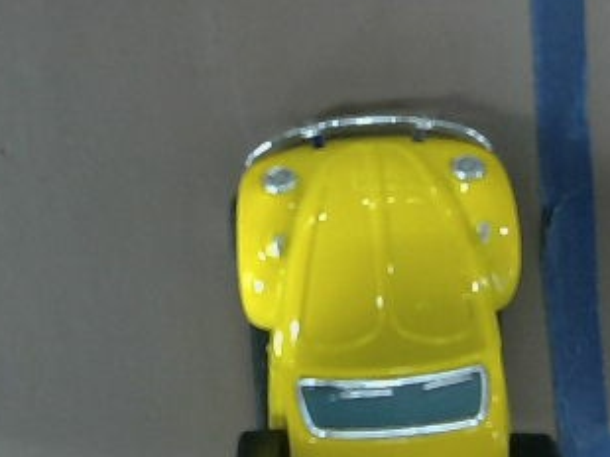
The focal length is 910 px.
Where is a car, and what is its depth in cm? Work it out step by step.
Position in the image: (378, 221)
Edges: (267, 373), (503, 371)
Size in the image = sqrt((503 - 267)^2 + (373 - 371)^2) = 236 px
Real size ≈ 3.7 cm
Depth = focal length * real size / size in the image = 910 * 3.7 / 236 = 14.3 cm
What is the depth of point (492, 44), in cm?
16.7
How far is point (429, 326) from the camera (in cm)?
14.5
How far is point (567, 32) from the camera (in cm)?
16.7
